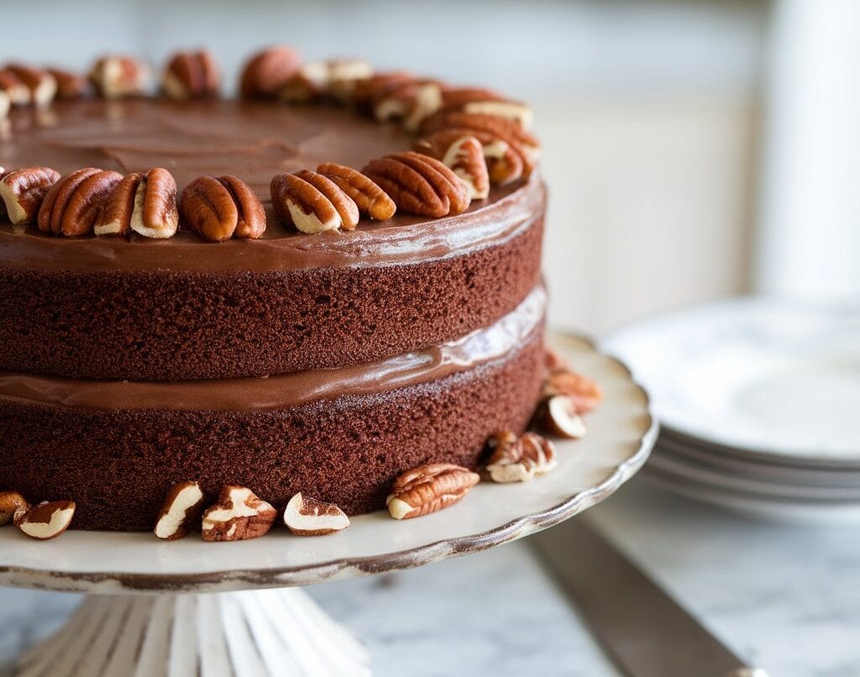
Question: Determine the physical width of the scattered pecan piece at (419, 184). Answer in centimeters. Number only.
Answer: 1.6

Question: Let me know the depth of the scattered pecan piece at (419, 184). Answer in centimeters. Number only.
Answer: 44.4

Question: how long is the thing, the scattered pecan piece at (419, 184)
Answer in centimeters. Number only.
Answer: 2.9

